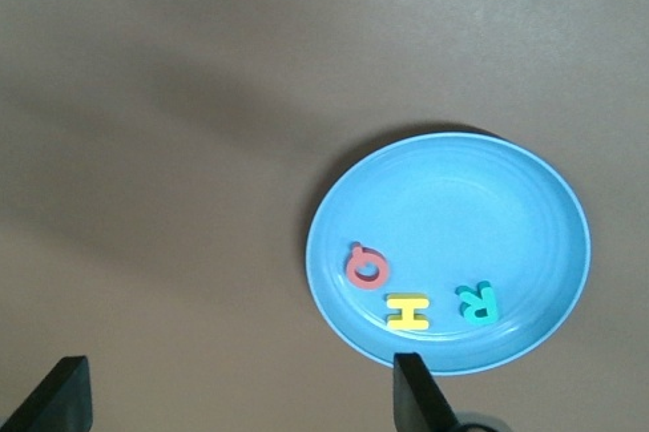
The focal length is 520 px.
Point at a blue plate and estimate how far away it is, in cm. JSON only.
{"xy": [450, 241], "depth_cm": 38.1}
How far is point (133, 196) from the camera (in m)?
0.408
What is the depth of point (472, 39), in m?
0.337
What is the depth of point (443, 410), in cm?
11.6
